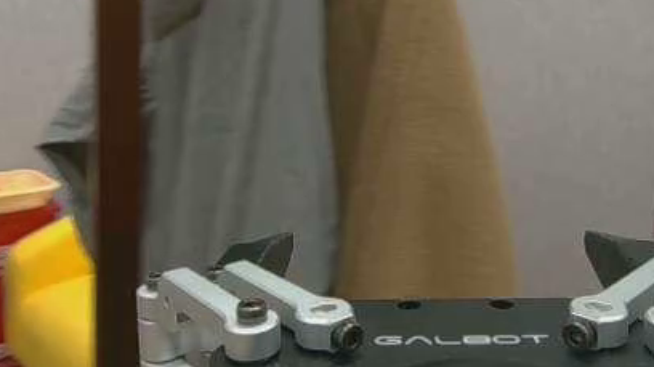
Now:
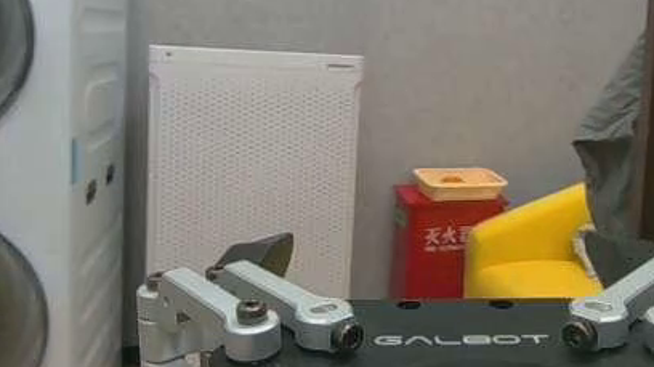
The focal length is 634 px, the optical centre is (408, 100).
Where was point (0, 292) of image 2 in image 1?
out of view
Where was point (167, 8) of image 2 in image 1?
out of view
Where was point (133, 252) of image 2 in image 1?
out of view
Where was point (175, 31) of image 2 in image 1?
out of view
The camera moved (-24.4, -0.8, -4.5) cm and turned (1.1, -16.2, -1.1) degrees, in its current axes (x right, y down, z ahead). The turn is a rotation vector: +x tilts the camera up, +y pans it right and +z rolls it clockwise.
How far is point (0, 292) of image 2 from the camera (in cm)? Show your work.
In image 1: out of view, so can't triangulate
Estimated depth ≈ 124.6 cm
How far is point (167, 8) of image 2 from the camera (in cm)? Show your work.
In image 1: out of view, so can't triangulate
Estimated depth ≈ 194.5 cm
